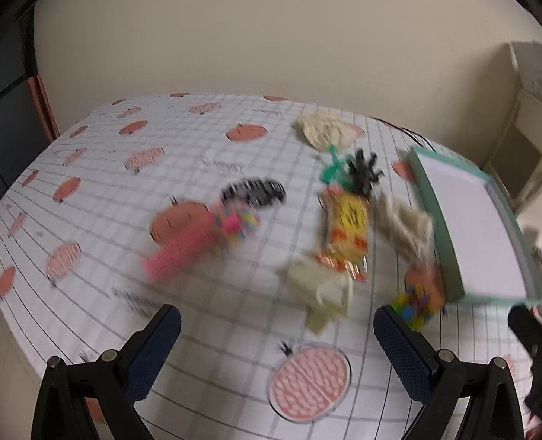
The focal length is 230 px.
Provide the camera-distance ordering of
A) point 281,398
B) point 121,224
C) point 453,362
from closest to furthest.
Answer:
point 453,362 → point 281,398 → point 121,224

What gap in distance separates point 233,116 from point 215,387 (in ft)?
1.495

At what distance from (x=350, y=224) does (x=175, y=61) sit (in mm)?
712

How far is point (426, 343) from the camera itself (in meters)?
0.062

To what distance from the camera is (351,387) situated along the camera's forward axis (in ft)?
0.450

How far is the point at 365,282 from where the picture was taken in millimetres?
202

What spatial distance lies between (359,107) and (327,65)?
141 mm

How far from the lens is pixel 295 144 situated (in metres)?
0.362

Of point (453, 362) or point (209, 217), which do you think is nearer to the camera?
point (453, 362)

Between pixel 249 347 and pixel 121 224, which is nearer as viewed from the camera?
pixel 249 347

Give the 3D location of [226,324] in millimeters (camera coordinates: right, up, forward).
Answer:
(-38, -86, 174)

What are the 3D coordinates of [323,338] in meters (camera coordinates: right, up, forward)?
(0.043, -0.097, 0.167)

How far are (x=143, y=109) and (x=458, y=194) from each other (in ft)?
2.485

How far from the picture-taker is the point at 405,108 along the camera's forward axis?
18.78 inches

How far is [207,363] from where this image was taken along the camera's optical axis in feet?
0.491

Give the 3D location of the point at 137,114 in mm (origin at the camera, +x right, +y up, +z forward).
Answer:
(-353, 291, 489)

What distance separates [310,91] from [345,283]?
54.3 centimetres

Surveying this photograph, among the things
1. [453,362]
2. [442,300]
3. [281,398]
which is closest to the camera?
[453,362]

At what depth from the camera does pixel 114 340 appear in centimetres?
15.1

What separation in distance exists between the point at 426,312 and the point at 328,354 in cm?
10.0

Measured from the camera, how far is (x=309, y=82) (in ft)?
1.702

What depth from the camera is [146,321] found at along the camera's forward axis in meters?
0.168

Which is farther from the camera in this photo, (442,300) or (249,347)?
(442,300)
